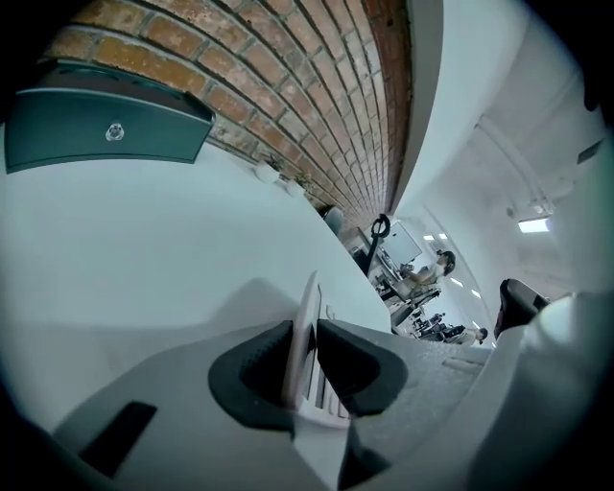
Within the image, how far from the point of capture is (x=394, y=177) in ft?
4.186

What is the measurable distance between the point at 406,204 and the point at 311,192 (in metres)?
2.831

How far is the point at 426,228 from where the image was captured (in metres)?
3.306

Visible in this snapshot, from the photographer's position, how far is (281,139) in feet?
1.242

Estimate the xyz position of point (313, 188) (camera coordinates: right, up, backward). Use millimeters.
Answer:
(36, 295, -704)

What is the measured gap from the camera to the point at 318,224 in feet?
1.600

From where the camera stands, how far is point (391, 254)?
3.881 m

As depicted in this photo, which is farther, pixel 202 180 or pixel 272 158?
pixel 272 158

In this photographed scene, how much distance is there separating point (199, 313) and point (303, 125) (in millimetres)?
517

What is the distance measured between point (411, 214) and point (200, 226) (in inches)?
144.14

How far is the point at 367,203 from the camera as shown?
1.504 meters

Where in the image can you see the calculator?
[307, 316]

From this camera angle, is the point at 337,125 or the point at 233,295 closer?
the point at 233,295

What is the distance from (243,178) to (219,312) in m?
0.277

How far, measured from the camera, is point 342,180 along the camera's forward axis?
793 millimetres

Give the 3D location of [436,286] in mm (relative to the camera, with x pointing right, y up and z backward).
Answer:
(1524, -466, -1315)

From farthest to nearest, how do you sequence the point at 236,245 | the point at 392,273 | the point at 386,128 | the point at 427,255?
1. the point at 427,255
2. the point at 392,273
3. the point at 386,128
4. the point at 236,245

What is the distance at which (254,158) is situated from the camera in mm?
386
